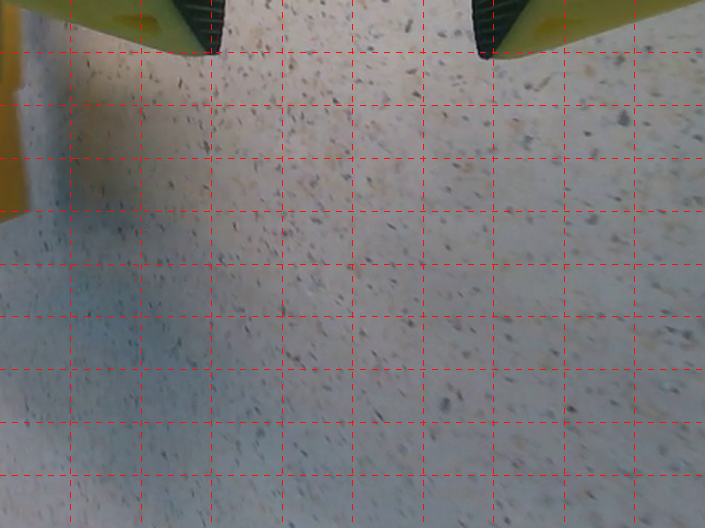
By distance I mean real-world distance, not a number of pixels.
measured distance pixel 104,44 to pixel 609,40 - 21.2 centimetres
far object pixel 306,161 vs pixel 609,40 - pixel 306,161
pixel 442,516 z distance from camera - 21.4 centimetres
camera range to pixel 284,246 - 23.4 centimetres
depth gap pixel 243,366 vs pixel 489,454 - 5.2 centimetres
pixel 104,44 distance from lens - 27.1 centimetres
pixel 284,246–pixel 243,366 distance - 5.5 centimetres
